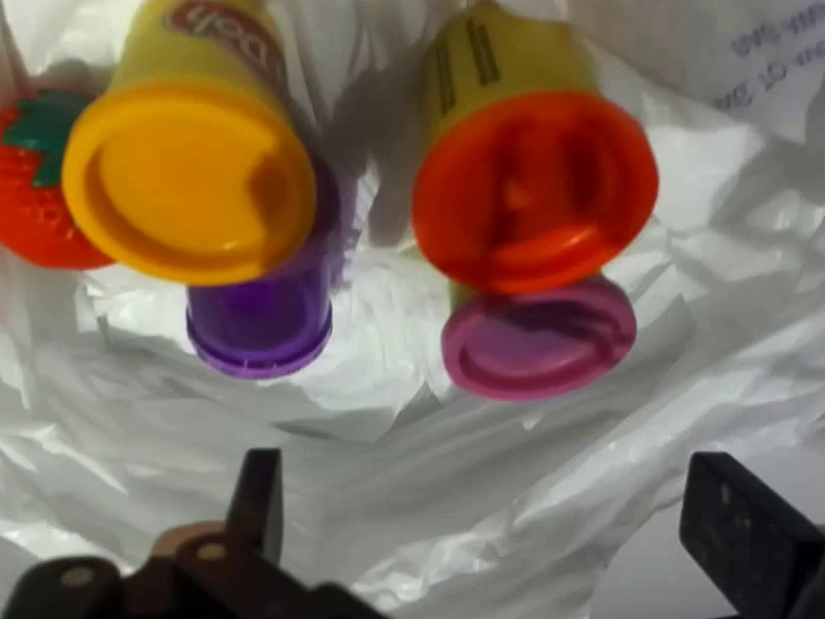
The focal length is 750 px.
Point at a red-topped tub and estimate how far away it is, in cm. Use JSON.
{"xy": [534, 179], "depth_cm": 15.9}
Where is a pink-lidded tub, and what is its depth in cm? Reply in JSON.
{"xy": [539, 343], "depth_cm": 20.6}
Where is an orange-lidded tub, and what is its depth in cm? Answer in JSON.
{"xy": [187, 164], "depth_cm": 15.1}
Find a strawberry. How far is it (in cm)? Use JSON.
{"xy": [29, 189], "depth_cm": 17.6}
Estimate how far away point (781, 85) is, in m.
0.163
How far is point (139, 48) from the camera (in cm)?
15.6
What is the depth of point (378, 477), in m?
0.303
